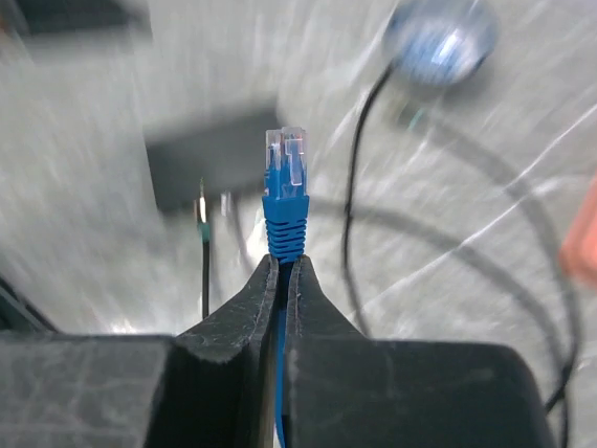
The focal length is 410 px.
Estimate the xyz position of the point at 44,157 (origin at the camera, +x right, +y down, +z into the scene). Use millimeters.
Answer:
(-302, -79, 487)

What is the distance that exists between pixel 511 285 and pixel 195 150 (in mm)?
359

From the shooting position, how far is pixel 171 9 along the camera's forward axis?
555mm

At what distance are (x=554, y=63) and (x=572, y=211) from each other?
197 mm

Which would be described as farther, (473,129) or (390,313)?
(473,129)

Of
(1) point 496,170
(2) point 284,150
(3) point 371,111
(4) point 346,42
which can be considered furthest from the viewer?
(4) point 346,42

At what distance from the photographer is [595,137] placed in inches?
18.15

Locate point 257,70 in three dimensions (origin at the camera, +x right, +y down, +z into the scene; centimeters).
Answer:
(-5.2, -19.3, 51.4)

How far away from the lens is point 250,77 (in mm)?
510

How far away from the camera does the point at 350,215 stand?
0.443 metres

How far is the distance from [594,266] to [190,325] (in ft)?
1.304

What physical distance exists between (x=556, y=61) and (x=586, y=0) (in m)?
0.113

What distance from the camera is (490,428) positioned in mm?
30

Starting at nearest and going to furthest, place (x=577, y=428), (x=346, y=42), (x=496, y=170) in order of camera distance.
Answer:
1. (x=577, y=428)
2. (x=496, y=170)
3. (x=346, y=42)

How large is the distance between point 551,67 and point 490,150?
14.6cm

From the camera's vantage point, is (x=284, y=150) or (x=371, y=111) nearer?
(x=284, y=150)

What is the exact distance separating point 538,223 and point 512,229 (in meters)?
0.029

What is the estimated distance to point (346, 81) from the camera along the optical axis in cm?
50.2

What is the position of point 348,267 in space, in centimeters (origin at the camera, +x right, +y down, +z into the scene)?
(5.1, 4.4, 42.6)

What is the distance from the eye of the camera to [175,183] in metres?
0.439

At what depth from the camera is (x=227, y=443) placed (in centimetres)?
6.0

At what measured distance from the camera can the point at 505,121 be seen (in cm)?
47.3

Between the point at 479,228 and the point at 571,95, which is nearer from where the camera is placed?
the point at 479,228
